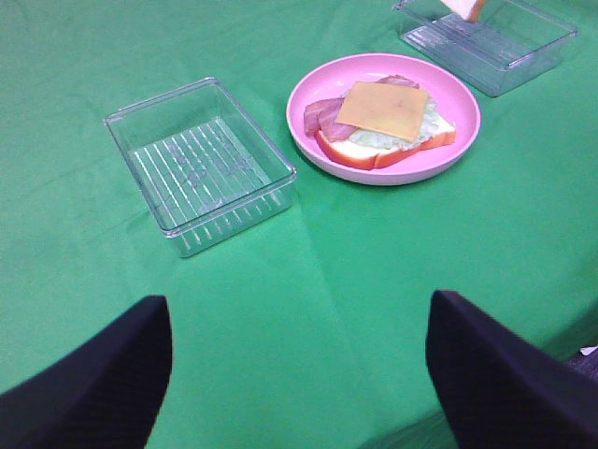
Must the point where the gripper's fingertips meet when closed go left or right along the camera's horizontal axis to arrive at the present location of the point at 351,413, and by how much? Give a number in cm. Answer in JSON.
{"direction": "right", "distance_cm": 4.0}

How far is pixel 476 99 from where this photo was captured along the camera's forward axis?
1.851 ft

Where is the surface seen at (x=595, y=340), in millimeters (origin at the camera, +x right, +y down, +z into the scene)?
(264, 121, 411)

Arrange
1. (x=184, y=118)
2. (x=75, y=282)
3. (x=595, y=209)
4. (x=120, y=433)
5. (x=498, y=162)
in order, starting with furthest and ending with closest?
(x=184, y=118), (x=498, y=162), (x=595, y=209), (x=75, y=282), (x=120, y=433)

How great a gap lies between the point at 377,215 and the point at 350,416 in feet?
0.62

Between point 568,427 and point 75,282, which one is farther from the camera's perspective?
point 75,282

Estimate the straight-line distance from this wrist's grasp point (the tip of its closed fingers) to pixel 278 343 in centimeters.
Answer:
26.5

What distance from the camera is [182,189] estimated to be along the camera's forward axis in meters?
0.49

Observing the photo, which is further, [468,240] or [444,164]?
[444,164]

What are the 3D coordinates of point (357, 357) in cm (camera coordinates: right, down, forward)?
(4.7, 12.0, 36.3)

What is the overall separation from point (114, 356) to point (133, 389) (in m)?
0.01

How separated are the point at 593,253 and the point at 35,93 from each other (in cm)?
66.9

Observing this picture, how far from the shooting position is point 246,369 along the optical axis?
1.183 ft

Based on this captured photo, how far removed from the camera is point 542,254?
0.42 metres

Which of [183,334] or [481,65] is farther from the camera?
[481,65]

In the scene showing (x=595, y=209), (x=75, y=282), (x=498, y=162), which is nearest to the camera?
(x=75, y=282)

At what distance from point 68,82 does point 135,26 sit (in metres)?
0.15

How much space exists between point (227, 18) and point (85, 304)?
497 millimetres

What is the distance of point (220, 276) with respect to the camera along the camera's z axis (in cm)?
41.6

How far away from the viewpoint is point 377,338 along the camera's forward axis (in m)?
0.37

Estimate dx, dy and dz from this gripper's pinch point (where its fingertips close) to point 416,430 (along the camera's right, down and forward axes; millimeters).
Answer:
(86, 132, 216)

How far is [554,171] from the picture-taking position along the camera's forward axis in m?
0.48

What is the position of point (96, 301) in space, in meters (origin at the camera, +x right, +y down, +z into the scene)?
(-0.175, 0.085, 0.406)

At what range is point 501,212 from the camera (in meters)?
0.45

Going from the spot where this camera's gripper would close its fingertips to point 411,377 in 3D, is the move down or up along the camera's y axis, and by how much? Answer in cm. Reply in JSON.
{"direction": "down", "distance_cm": 9.9}

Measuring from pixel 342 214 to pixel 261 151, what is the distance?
10.9 centimetres

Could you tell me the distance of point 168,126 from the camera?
539 mm
